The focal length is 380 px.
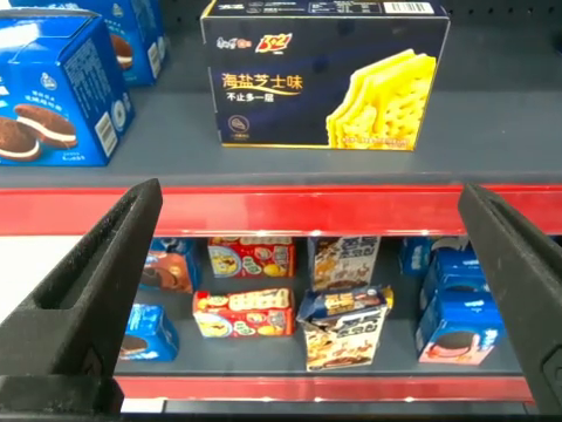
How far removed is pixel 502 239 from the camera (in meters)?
0.103

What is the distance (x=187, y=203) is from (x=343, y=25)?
6.80 inches

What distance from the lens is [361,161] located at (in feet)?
1.062

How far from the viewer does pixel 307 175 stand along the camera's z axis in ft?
1.022

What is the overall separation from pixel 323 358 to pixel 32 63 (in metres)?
0.513

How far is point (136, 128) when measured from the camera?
0.357 metres

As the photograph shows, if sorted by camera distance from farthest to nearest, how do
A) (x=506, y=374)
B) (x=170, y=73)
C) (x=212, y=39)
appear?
(x=506, y=374) → (x=170, y=73) → (x=212, y=39)

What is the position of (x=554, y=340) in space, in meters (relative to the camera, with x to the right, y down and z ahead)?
(0.058, 0.028, 0.082)

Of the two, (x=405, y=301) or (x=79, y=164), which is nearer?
(x=79, y=164)

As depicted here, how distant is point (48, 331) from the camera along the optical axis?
0.234ft

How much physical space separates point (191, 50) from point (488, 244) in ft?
1.435

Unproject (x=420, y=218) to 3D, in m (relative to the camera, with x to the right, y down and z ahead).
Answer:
(0.112, 0.006, 0.311)

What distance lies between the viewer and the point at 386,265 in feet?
2.442

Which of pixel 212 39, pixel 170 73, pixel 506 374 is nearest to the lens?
pixel 212 39

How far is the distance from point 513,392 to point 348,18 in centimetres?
65.2

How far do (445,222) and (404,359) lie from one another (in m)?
0.394

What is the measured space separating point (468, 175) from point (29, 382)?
32.0 cm

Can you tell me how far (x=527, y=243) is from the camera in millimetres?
101

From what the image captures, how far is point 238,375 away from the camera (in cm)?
61.2

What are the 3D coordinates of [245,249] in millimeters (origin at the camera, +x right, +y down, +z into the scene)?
(-65, 68, 684)

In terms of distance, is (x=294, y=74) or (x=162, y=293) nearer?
(x=294, y=74)

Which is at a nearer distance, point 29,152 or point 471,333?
point 29,152

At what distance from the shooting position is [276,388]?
62.5cm
